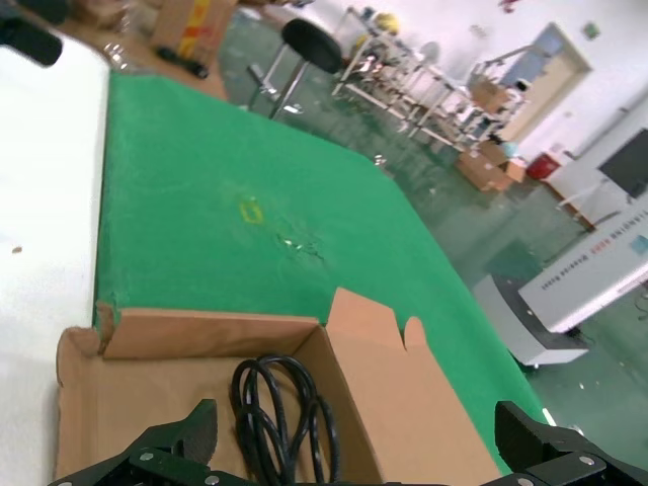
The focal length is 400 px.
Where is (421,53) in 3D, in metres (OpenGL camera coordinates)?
(1.187, 2.390, -4.898)

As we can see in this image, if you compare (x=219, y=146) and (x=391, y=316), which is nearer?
(x=391, y=316)

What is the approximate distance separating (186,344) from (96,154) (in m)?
0.273

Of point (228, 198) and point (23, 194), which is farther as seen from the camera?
point (228, 198)

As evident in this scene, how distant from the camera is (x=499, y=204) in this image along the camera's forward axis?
4.755 metres

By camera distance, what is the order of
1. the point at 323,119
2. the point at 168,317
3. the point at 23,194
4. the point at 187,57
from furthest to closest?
1. the point at 323,119
2. the point at 187,57
3. the point at 23,194
4. the point at 168,317

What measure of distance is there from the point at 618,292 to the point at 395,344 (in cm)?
204.0

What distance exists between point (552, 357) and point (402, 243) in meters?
1.865

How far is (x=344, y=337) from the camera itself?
383mm

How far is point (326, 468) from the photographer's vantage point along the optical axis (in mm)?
323

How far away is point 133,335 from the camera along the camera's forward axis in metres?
0.278

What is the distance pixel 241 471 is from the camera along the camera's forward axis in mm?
289

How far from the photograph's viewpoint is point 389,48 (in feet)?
14.812

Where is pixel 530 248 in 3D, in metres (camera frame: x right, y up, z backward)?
(2.132, -0.033, -4.128)

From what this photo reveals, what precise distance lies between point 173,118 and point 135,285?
1.060 feet

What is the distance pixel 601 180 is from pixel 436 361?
22.568 ft

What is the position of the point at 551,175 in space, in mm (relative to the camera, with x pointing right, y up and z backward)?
(3727, 1156, -6517)

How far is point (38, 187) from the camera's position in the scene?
1.218ft

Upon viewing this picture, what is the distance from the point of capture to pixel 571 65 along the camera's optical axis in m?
5.452

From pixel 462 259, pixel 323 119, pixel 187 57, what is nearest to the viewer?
pixel 187 57

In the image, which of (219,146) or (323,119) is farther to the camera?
(323,119)

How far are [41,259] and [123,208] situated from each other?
9.8cm

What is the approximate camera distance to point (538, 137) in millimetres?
6119
